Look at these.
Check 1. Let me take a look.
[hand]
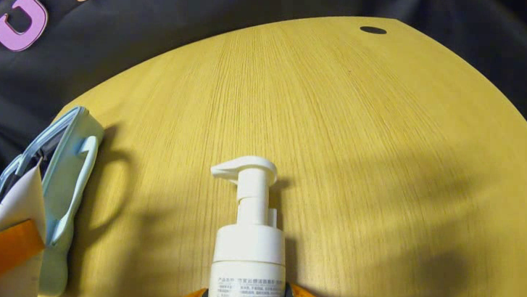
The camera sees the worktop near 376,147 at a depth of 0.203 meters.
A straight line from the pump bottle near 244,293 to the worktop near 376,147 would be 0.180 meters long.
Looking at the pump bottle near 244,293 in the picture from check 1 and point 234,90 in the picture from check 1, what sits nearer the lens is the pump bottle near 244,293 in the picture from check 1.
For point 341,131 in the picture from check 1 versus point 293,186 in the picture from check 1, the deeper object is point 341,131 in the picture from check 1.
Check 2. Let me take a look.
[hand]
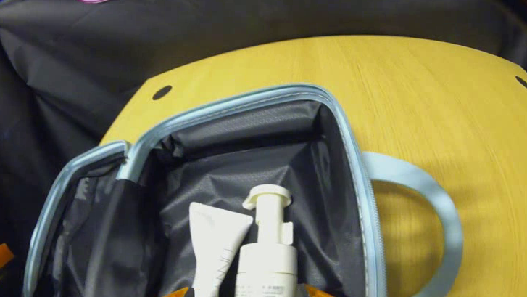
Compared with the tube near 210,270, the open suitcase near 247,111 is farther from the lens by 0.087 meters.
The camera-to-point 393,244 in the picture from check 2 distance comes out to 0.167 meters.
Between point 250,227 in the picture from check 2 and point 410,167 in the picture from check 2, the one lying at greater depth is point 250,227 in the picture from check 2.
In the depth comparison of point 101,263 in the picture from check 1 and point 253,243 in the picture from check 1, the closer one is point 253,243 in the picture from check 1.
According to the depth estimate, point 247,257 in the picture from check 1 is 0.111 meters from the camera.
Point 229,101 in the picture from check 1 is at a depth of 0.312 meters.
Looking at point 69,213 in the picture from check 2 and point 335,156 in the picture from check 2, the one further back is point 69,213 in the picture from check 2.
